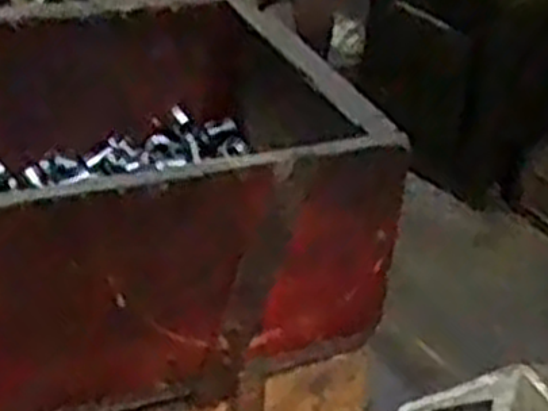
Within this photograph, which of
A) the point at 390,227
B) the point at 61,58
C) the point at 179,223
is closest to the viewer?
the point at 179,223

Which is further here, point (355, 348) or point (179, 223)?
point (355, 348)

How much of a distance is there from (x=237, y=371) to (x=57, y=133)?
24.1cm

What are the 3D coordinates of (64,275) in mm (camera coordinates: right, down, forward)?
(-109, 37, 553)

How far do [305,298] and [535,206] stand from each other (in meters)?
1.988

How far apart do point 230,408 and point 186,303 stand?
0.095 metres

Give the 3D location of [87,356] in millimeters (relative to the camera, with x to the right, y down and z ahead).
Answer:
(-104, 84, 590)

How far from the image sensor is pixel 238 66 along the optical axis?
0.781 meters

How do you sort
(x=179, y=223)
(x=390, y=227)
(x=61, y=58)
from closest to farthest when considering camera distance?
(x=179, y=223)
(x=390, y=227)
(x=61, y=58)

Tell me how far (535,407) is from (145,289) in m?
0.398

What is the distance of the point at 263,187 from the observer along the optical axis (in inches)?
22.82

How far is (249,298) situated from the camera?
2.043ft

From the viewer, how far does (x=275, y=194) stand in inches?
23.09

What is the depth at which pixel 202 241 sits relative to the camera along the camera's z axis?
23.09 inches

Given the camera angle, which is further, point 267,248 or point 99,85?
point 99,85

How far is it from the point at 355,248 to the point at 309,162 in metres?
0.080

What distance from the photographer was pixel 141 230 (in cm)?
56.2

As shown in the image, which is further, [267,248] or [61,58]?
[61,58]

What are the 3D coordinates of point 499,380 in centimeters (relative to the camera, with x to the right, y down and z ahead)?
(18.6, 14.4, 85.7)

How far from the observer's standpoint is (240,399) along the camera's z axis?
0.654m

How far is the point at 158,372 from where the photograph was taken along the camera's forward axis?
623 mm

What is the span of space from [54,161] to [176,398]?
21.2 centimetres

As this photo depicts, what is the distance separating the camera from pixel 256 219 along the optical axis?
23.38 inches
